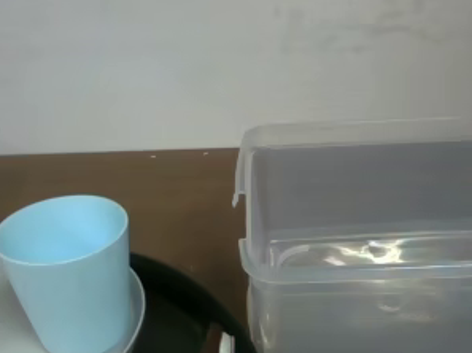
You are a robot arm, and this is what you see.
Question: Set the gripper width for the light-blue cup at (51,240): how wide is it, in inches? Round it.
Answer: 3 in wide.

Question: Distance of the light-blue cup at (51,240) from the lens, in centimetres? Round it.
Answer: 33 cm from the camera.

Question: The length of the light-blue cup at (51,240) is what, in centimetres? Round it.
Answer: Maybe 10 cm.

